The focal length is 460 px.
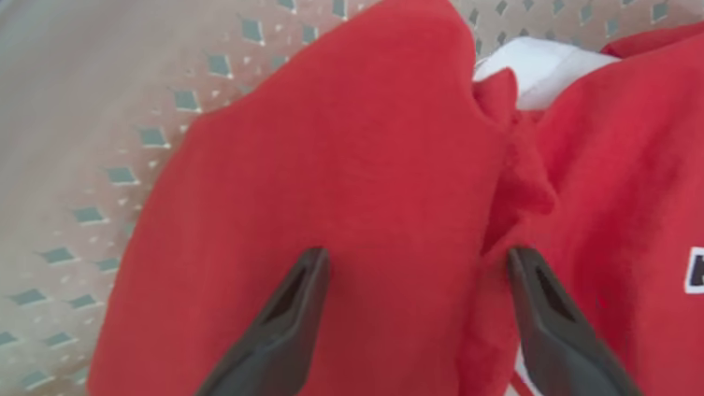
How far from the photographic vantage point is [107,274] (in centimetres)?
14.5

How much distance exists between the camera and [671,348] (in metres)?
0.100

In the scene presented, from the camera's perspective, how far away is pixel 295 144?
4.87 inches

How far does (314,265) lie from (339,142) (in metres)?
0.033

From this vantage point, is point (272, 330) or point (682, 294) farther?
point (682, 294)

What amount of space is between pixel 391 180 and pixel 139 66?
6.8 centimetres

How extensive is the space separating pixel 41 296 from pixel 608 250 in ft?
0.514

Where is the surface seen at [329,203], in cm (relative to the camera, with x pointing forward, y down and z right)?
(11.7, 0.1, -0.5)

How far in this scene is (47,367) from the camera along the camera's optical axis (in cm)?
13.8

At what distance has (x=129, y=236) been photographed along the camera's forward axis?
146 mm

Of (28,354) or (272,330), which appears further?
(28,354)

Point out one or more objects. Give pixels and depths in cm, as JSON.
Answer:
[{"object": "plain red garment", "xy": [323, 171], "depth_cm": 12.0}, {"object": "lettered garment", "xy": [659, 199], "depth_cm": 11.3}]

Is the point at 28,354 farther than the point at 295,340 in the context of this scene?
Yes

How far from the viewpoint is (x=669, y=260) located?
10.7cm

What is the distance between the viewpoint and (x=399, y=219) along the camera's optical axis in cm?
10.9

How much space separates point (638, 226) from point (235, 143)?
0.112m

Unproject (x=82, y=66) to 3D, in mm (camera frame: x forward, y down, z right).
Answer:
(112, -29, -60)

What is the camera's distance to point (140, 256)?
13.2cm
